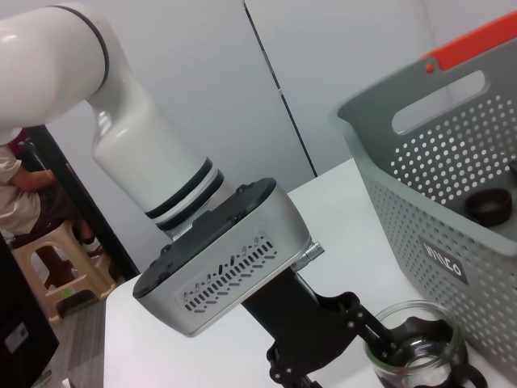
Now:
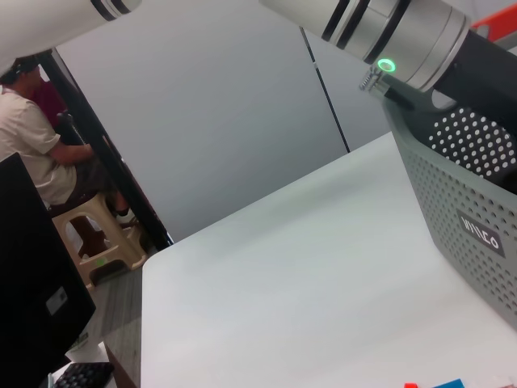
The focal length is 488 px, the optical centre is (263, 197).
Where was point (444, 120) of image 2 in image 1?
[405, 145]
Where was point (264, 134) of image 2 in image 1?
[231, 160]
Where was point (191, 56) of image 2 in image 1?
[155, 84]
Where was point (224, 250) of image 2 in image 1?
hidden
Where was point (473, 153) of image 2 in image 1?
[435, 177]
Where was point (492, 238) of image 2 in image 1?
[454, 265]
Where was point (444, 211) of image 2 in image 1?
[407, 237]
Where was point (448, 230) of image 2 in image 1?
[412, 256]
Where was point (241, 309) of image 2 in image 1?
[208, 342]
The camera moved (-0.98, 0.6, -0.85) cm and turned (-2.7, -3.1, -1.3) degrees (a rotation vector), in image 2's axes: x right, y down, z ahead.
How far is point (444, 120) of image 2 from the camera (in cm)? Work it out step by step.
In image 1: (405, 145)
Lens distortion: small
Corrected for the turn = (405, 145) rotated by (2.7, 3.1, 1.3) degrees = (437, 124)
Parallax in x = 437 - 444 = -7 px, too small to triangulate
Depth: about 51.3 cm
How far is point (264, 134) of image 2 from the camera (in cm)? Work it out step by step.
In image 1: (231, 160)
Lens distortion: small
Corrected for the turn = (231, 160) rotated by (2.7, 3.1, 1.3) degrees = (258, 136)
Parallax in x = 258 - 264 = -6 px, too small to triangulate
Depth: about 91.0 cm
